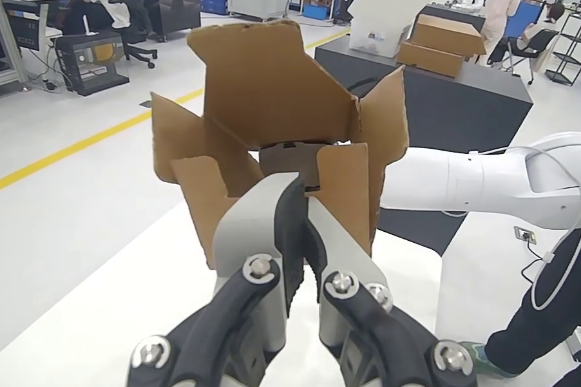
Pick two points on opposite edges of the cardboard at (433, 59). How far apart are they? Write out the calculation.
Actual size ≈ 21.2 cm
Edge pixels: (399, 50), (460, 67)
Size in the image = sqrt((460 - 399)^2 + (67 - 50)^2) = 63 px
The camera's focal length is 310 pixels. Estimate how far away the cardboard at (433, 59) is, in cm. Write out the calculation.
Distance = focal length * actual size / size in the image = 310 * 21.2 / 63 = 104.3 cm
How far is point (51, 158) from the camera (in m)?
1.841
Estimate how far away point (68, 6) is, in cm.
244.3
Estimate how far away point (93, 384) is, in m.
0.412
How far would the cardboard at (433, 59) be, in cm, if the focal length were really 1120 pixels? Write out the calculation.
Distance = focal length * actual size / size in the image = 1120 * 21.2 / 63 = 376.9 cm
